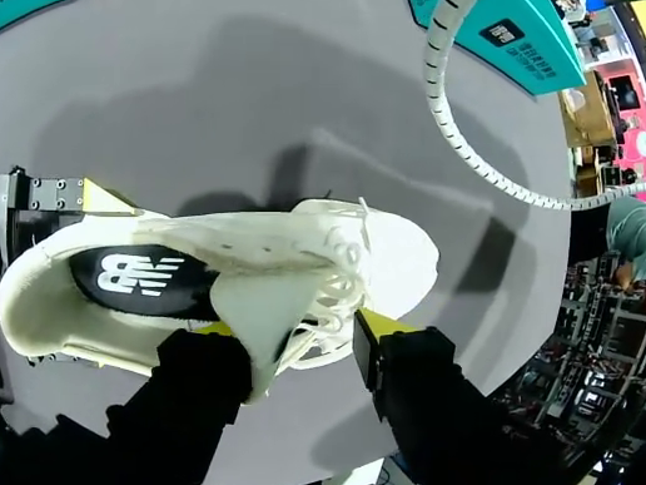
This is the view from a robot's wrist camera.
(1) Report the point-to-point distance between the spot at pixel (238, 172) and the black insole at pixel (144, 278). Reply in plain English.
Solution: Roughly 10.3 cm in a straight line.
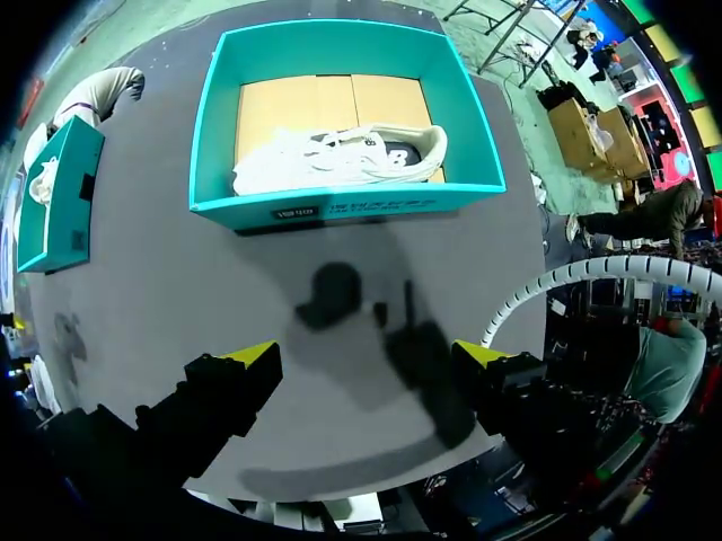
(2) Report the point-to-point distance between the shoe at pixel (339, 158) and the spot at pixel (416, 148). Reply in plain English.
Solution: Roughly 13.2 cm in a straight line.
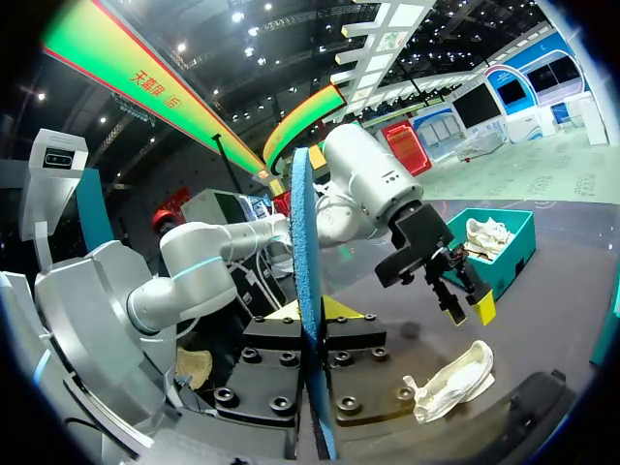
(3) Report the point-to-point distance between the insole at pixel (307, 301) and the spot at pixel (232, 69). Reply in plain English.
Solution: Roughly 655.9 cm in a straight line.
